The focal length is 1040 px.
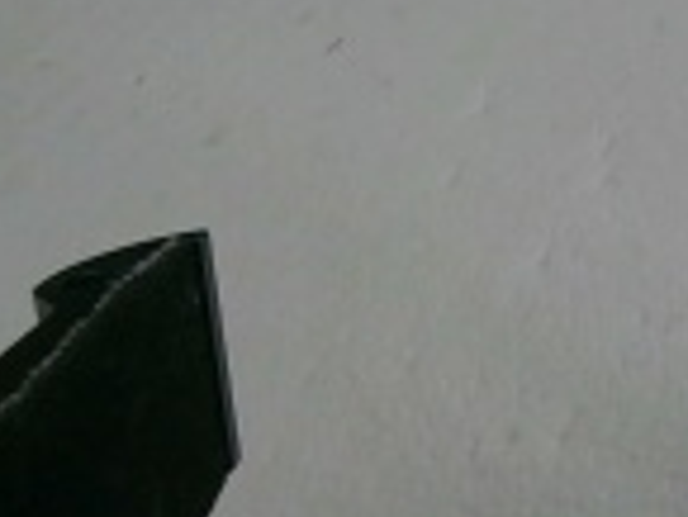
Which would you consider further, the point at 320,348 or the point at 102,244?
the point at 102,244

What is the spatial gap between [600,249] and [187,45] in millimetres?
116

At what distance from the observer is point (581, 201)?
17.7cm

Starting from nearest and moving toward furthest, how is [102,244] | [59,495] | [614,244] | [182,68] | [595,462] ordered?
[59,495], [595,462], [614,244], [102,244], [182,68]

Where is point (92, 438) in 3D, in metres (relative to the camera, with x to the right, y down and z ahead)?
(-0.017, 0.012, 0.078)

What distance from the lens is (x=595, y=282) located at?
6.52 inches

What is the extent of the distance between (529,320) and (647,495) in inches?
1.44

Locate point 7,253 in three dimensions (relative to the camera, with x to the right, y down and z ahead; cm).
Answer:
(-6.1, -0.1, 21.7)

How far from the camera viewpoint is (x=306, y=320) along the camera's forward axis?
181 millimetres

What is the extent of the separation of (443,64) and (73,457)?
0.495 ft

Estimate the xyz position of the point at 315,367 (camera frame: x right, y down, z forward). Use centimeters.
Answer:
(-0.4, 1.8, 17.4)

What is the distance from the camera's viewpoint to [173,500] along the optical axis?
89 mm

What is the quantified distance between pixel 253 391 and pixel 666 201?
0.075m

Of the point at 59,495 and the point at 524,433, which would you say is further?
the point at 524,433

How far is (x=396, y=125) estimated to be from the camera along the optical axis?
20.5 cm

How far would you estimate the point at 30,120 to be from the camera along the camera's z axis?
24.4cm

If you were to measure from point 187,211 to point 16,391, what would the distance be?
0.455 feet

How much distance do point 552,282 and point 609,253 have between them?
1.1cm

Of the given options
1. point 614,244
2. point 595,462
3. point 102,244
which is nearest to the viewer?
point 595,462

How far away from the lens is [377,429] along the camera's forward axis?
0.163 meters

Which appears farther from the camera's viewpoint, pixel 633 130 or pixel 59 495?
pixel 633 130

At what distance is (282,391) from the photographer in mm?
174

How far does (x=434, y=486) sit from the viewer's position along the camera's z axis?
0.153 meters
